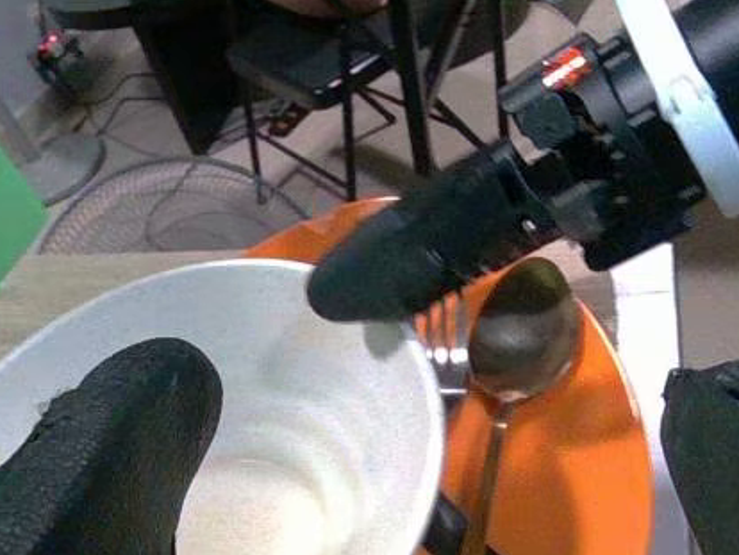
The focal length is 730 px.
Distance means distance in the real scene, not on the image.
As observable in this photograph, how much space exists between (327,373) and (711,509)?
160 millimetres

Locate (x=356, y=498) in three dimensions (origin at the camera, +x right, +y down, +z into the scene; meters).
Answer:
(-0.004, 0.069, 0.224)

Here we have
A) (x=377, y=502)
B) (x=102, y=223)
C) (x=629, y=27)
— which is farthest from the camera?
(x=102, y=223)

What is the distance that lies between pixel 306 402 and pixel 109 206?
0.675 metres

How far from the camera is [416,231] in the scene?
0.613 ft

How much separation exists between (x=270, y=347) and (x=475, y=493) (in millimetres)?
84

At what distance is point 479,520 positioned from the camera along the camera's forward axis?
22.0 centimetres

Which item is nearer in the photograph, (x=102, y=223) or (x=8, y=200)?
(x=8, y=200)

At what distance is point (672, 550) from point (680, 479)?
14.2 cm

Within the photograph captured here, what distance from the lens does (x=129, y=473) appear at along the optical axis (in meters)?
0.073

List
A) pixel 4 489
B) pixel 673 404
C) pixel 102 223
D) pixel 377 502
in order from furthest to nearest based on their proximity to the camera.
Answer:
pixel 102 223, pixel 377 502, pixel 673 404, pixel 4 489

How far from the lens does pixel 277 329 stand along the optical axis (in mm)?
245

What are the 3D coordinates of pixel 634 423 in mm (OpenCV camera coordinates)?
(85, 47, 231)

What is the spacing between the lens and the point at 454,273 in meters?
0.193

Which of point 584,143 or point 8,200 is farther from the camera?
point 8,200

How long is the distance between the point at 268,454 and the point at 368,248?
0.097 meters

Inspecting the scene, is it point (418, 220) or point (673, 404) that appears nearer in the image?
point (673, 404)

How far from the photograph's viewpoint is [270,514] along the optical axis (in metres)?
0.242

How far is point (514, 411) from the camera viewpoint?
0.251 metres

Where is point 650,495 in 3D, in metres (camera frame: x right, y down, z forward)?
(0.083, 0.064, 0.212)

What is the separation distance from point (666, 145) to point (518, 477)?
0.385ft

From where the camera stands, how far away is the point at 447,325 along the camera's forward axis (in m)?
0.269

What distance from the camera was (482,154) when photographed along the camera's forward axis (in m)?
0.180
